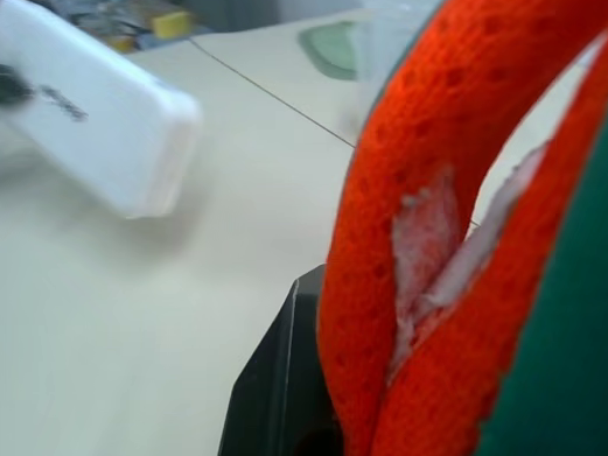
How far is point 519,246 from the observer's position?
0.062 m

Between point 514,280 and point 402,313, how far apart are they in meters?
0.016

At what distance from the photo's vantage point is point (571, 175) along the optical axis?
5.6 cm

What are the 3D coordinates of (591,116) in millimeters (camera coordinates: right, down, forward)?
(36, -14, 55)

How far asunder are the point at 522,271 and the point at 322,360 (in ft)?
0.097

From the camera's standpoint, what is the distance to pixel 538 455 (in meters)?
0.058

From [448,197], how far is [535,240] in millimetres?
13

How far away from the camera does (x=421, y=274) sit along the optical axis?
0.203 ft

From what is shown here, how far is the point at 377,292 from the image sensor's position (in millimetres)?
60

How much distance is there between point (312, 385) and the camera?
0.062 meters

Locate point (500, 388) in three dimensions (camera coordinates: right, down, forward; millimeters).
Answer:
(27, 22, 61)

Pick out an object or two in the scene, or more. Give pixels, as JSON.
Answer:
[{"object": "orange strap", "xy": [448, 187]}]

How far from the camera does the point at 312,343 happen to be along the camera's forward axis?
6.8cm

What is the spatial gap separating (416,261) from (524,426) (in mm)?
26

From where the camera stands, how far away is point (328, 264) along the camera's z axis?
0.205 ft
